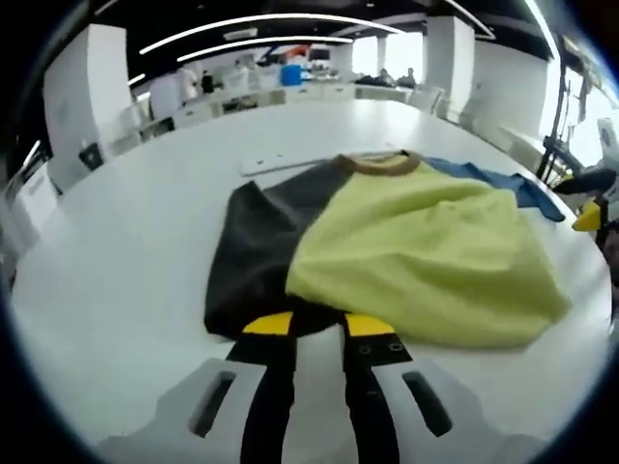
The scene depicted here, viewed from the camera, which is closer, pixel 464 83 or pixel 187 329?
pixel 187 329

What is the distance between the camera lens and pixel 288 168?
0.888 feet

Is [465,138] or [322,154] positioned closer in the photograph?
[322,154]

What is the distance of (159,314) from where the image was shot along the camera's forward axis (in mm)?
114

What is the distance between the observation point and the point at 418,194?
20.2 cm

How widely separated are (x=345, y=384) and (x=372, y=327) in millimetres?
37

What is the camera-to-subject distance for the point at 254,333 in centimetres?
8.7

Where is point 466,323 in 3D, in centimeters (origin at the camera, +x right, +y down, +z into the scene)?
(9.6, 6.1, 9.5)

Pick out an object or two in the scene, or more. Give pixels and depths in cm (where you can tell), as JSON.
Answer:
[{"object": "brown collar", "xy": [378, 162], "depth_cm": 27.0}, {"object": "dark grey sleeve", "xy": [255, 251], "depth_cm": 13.6}, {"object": "blue sleeve", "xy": [493, 178]}, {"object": "thin white strip", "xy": [291, 159], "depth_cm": 28.7}, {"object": "white table", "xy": [117, 251]}]

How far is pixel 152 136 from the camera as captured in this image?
1915 mm

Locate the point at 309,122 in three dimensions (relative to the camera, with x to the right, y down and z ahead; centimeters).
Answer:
(-1.7, -25.6, 45.5)

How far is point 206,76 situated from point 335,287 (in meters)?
6.777

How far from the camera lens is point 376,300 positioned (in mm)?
109

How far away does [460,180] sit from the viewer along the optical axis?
0.229 metres

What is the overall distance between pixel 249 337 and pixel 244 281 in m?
0.043

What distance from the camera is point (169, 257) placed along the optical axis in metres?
0.156

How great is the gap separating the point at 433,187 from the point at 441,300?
0.514ft

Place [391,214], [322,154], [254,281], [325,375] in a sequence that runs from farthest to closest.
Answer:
[322,154] → [391,214] → [254,281] → [325,375]
